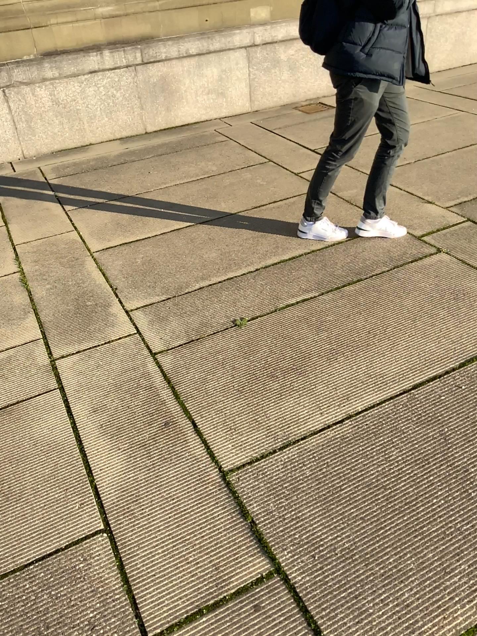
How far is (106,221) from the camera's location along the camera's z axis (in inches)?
140

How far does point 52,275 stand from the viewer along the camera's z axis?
298 centimetres

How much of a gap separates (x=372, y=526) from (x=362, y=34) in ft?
6.65

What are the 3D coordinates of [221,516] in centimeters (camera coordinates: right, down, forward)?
(-5, 64, 162)

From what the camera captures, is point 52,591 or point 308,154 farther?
point 308,154

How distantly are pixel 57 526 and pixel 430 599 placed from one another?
110cm

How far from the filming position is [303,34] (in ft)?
7.88

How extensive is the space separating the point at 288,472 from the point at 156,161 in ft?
11.2

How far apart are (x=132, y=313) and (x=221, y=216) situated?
118cm

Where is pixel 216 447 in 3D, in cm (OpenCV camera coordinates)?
(-8, 48, 185)

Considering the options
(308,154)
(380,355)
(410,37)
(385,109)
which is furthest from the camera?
(308,154)

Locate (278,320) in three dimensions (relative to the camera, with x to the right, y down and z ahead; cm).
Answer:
(19, 4, 246)

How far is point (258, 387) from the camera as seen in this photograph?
82.6 inches

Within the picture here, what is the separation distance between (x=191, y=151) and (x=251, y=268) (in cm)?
221

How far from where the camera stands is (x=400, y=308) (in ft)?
8.14

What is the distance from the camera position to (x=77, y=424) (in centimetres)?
198

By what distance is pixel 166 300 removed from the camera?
105 inches

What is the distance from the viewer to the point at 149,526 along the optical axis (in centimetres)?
161

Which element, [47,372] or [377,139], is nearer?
[47,372]

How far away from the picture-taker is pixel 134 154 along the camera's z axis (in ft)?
15.7

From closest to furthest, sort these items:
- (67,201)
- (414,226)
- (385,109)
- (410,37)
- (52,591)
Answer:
(52,591)
(410,37)
(385,109)
(414,226)
(67,201)

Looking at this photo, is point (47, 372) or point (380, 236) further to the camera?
point (380, 236)

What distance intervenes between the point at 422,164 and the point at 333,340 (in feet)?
7.07
